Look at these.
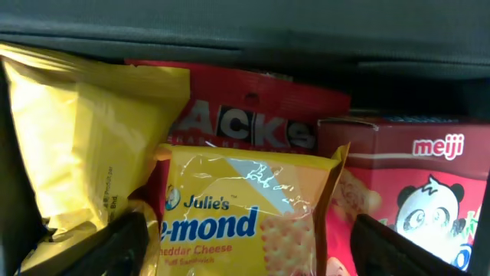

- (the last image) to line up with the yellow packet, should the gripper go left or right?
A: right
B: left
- B
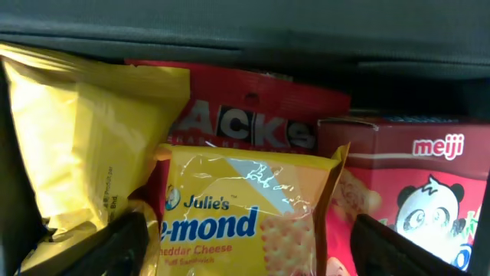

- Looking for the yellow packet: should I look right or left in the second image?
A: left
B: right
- A
